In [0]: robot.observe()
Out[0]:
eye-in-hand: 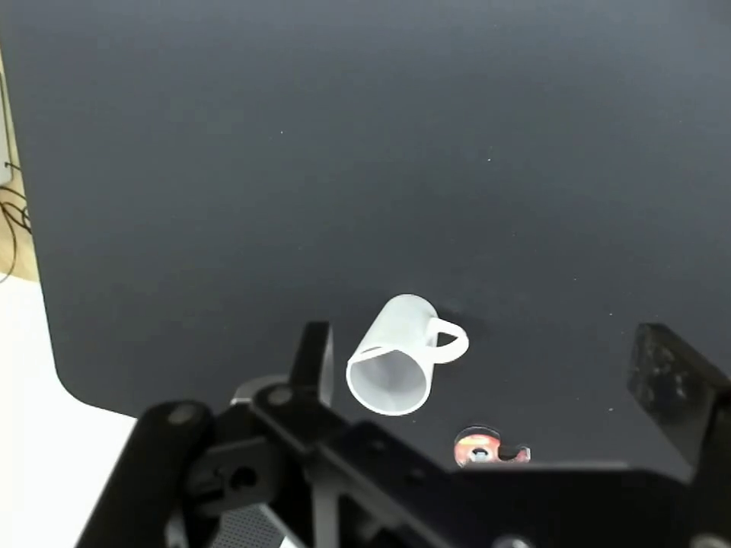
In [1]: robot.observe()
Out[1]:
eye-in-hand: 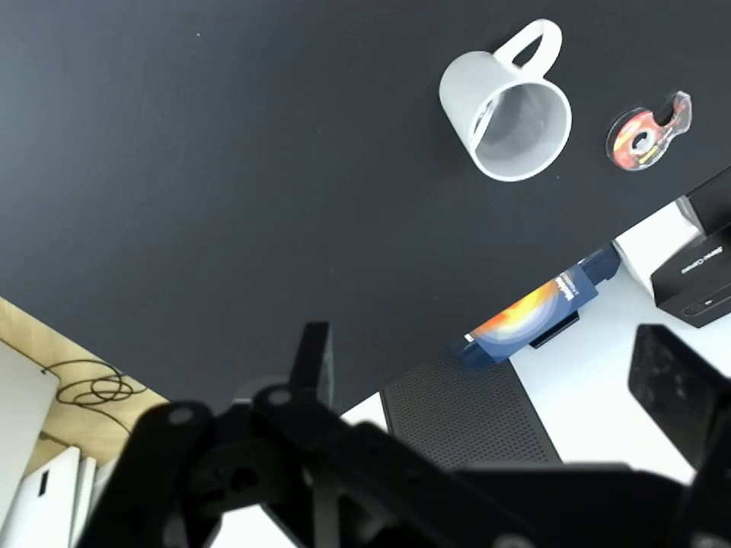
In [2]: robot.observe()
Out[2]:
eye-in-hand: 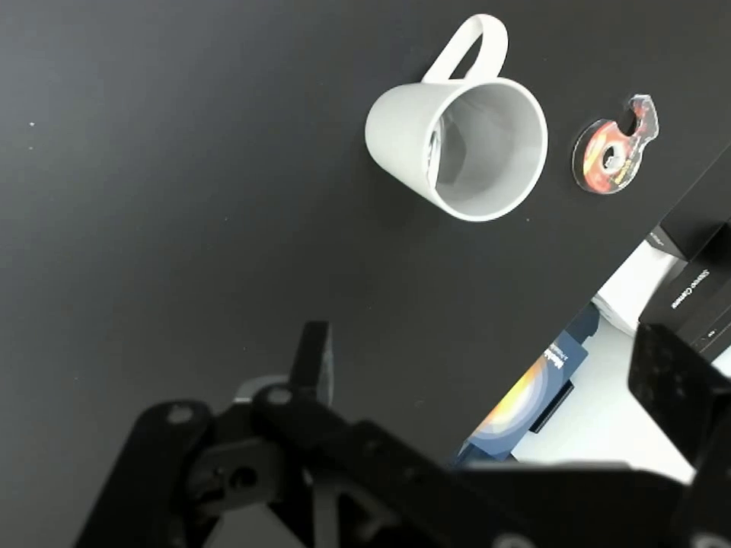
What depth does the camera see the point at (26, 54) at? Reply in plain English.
Its depth is about 35.3 centimeters.

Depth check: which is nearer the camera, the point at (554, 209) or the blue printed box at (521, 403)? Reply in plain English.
It looks like the point at (554, 209) is nearer.

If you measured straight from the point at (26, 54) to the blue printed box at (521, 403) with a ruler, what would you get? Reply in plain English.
I'd say 78.5 centimeters.

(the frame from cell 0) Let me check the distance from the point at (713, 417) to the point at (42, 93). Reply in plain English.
My estimate is 76.2 centimeters.

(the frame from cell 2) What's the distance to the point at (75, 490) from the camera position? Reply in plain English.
46.2 centimeters, roughly.

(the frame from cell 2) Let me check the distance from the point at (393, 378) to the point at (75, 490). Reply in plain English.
Straight line: 28.1 centimeters.

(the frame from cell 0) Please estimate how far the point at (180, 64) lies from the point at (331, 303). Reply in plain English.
Estimated: 31.8 centimeters.

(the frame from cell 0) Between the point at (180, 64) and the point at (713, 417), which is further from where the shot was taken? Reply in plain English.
The point at (180, 64) is deeper.

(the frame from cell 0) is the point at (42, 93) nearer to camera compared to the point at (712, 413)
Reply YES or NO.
NO

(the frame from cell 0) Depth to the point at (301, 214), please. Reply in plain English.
Roughly 65.0 centimeters from the viewpoint.

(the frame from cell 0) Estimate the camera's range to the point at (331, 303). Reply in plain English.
Around 68.8 centimeters.

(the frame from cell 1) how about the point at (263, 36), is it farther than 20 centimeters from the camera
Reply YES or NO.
YES

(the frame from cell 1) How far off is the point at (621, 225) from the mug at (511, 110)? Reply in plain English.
Looks like 23.2 centimeters.

